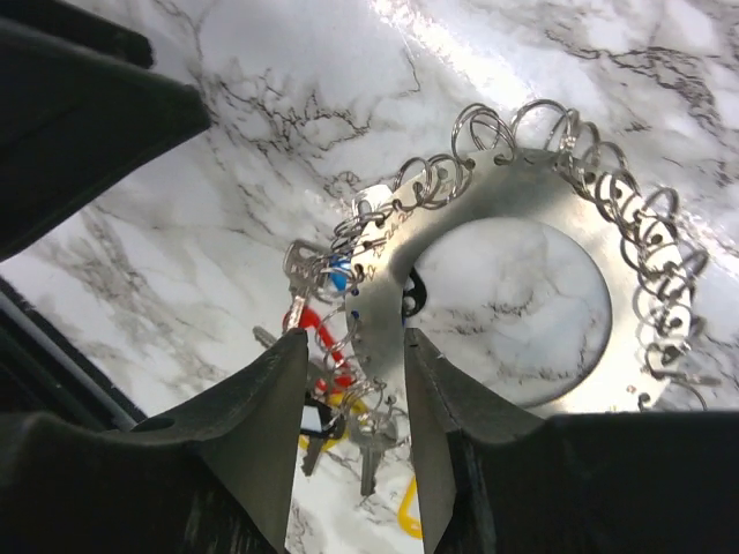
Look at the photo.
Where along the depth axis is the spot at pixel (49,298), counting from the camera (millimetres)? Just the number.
287
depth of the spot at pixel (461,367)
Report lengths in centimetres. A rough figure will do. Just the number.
21
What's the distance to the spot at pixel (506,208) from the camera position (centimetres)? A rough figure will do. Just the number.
19
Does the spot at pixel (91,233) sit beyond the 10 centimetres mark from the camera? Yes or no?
yes
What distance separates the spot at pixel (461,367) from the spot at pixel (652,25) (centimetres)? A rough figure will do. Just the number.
15
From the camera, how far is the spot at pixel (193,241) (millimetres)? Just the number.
240
